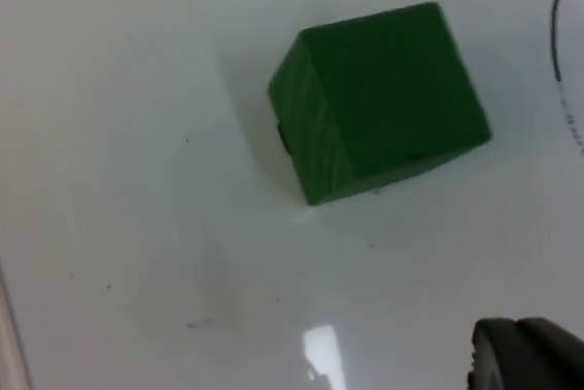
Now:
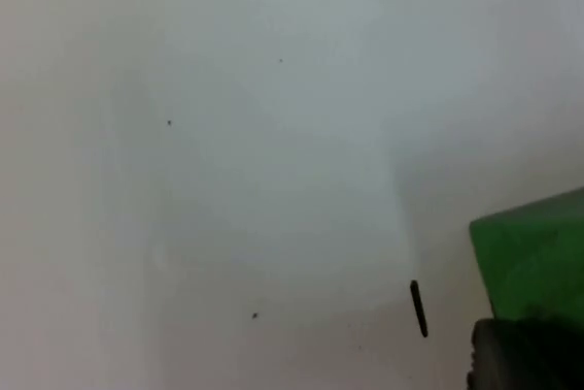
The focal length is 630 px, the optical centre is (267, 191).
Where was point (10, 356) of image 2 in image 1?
[41, 173]
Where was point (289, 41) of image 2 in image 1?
out of view
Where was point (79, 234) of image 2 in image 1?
[78, 106]
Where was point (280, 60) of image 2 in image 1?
[192, 10]
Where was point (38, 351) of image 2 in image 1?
[57, 170]
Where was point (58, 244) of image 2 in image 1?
[65, 111]
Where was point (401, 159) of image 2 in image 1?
[267, 64]
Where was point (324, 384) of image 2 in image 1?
[229, 188]
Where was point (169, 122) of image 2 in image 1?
[127, 45]
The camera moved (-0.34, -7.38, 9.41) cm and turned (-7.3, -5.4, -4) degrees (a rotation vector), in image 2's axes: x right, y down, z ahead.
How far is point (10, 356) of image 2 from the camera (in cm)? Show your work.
Match in image 1: (41, 173)
Lens distortion: small
Corrected for the turn = (41, 173) rotated by (7.3, 5.4, 4) degrees = (108, 80)
Shift in y = 80 - 356 = -276 px
Pixels from centre = 80 - 191 = -111 px
Depth = (focal length × move down - pixels from centre × move ahead) / shift = (630 × (-7.38) - (-111) × 9.41) / (-276) = (-4649.4 - (-1044.51)) / (-276) = -3604.89 / (-276) = 13.1 cm
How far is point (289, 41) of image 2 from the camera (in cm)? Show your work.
Match in image 1: out of view, so can't triangulate
Estimated depth ≈ 14.8 cm
